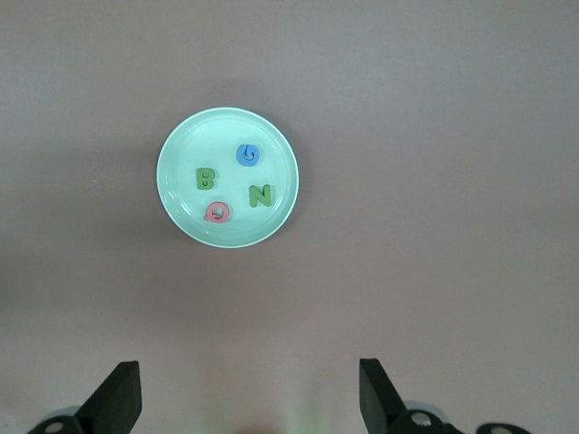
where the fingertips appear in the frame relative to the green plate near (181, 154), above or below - Below
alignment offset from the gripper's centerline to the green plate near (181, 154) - Left: 11.7 cm / up: 12.6 cm
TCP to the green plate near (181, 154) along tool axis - 38.0 cm
